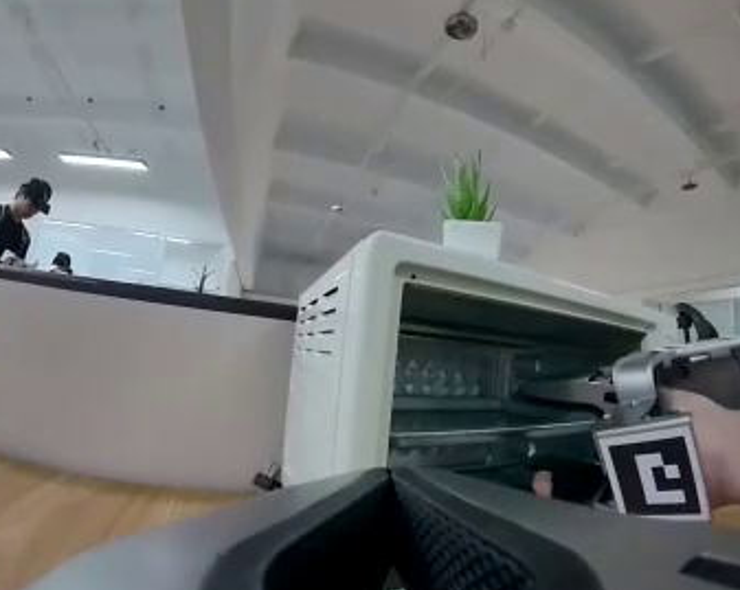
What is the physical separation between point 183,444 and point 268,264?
630.5 cm

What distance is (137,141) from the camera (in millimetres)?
3961

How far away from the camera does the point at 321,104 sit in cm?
346.3

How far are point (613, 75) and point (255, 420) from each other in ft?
11.78

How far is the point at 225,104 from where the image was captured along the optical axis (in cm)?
153.3

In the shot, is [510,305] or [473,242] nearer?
[510,305]

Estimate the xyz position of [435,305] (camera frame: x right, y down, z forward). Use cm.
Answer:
(4.9, 0.8, 24.5)

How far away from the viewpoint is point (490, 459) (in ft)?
1.53

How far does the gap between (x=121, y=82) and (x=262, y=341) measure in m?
4.41

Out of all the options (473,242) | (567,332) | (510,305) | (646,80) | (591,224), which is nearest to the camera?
(510,305)

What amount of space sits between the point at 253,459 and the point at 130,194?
5388mm

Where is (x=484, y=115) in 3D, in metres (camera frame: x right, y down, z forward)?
(1.221, -1.976, 3.262)

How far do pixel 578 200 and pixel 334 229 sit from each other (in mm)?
4161

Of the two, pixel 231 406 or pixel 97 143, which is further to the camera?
pixel 97 143

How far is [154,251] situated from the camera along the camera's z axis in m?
4.34

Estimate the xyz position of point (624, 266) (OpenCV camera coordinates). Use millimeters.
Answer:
(4147, -507, 4585)

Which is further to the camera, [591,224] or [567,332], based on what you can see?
[591,224]

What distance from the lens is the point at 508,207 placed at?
5.05 metres

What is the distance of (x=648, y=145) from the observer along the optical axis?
315.4 cm

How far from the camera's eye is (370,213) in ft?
18.49

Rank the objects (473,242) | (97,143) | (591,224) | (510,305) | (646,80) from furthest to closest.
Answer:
(591,224), (97,143), (646,80), (473,242), (510,305)

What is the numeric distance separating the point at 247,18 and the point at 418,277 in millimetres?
1747

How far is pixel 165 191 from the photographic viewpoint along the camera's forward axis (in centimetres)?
439.0
